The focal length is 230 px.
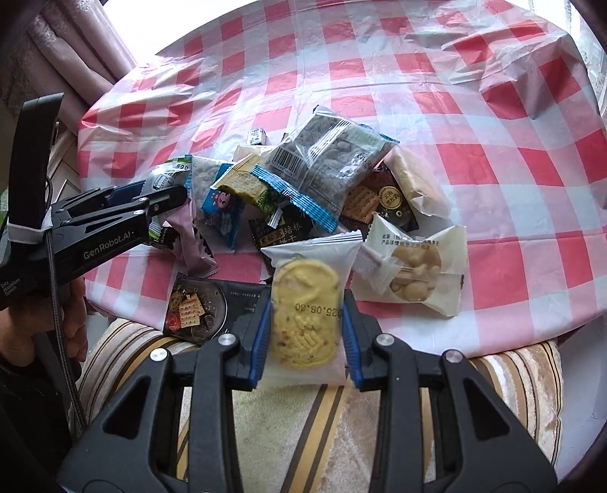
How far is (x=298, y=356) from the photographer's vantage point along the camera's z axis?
0.100 meters

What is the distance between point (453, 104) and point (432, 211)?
0.193 meters

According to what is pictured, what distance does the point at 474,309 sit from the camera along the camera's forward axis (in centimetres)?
13.2

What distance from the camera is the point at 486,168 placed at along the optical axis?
0.174 m

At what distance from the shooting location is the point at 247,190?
0.562ft

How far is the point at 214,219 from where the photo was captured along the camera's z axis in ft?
0.674

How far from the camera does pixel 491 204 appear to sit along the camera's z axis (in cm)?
15.9

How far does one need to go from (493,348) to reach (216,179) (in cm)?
27.4

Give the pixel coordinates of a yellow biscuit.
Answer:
(304,315)

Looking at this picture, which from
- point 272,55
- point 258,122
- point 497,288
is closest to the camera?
point 497,288

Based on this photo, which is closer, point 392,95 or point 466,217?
point 466,217

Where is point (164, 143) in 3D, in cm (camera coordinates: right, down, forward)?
(-28.3, -18.5, 37.7)

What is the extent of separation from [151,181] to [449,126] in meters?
0.307

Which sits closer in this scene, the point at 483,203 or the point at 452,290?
the point at 452,290

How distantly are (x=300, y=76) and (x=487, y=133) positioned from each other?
297 millimetres

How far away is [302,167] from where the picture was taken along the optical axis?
16.4 centimetres

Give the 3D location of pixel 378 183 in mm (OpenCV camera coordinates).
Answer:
(56, -42, 173)

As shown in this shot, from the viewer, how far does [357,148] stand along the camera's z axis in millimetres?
162
